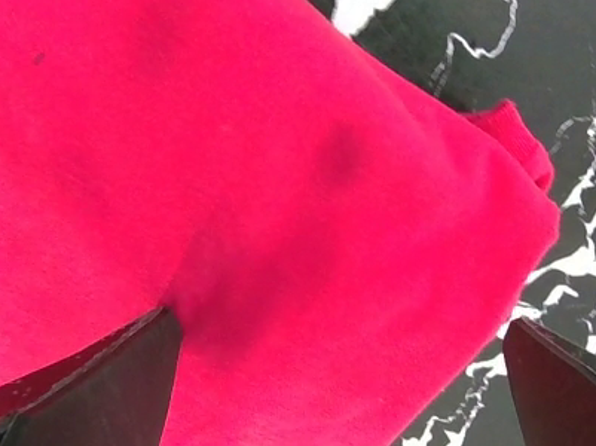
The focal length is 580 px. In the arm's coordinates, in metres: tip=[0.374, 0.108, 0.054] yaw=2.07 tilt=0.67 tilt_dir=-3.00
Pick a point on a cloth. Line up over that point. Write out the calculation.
Cloth: pixel (150, 131)
Where the gripper would land: (332, 324)
Gap right in the picture ≈ -0.041 m
Gap up in the picture ≈ 0.051 m
Picture right, in the arm's axes = (cos(yaw), sin(yaw)) = (cos(2.07), sin(2.07)) = (-0.479, 0.878)
Picture up, in the arm's axes = (-sin(yaw), cos(yaw)) = (-0.878, -0.479)
Move = gap right · picture right + gap up · picture up = -0.041 · (-0.479, 0.878) + 0.051 · (-0.878, -0.479) = (-0.025, -0.060) m
Goal = tip + move = (0.374, 0.108) + (-0.025, -0.060) = (0.349, 0.048) m
Distance to move = √((-0.025)² + (-0.060)²) = 0.065 m
Lined up to begin with (within 0.02 m)? 0.065 ≥ 0.02, so no
